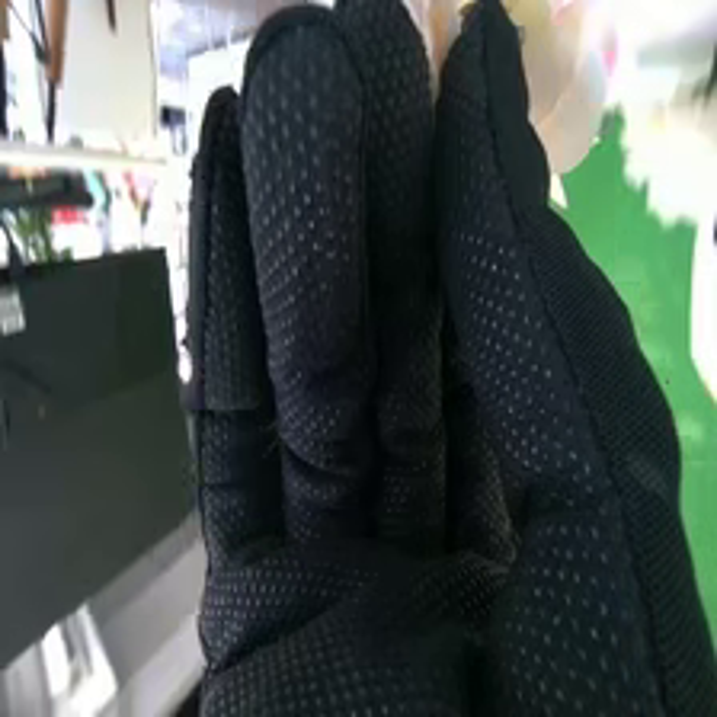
**Question:** How far into the scene is the spot at pixel (68,372), counting from the camera?
**Answer:** About 63.1 cm

**Question:** Q: distance between the spot at pixel (1,302) and the spot at pixel (11,401)?
**Answer:** About 8.8 cm

**Question:** The spot at pixel (59,526) — depth?
**Answer:** About 63.9 cm

**Question:** From this vantage point, how far off is the spot at pixel (59,312)?
**Answer:** About 61.5 cm

**Question:** Distance from camera to the spot at pixel (1,302): does it exceed 40 cm? Return a boolean.
**Answer:** True

**Question:** Roughly how far is the spot at pixel (59,526) from the spot at pixel (88,532) in the actual scene?
**Answer:** About 4.8 cm

**Question:** Is the spot at pixel (11,401) out past 30 cm from the camera? Return a boolean.
**Answer:** True

**Question:** how far is the spot at pixel (68,372) from the spot at pixel (30,539) in real life
**Answer:** About 16.5 cm

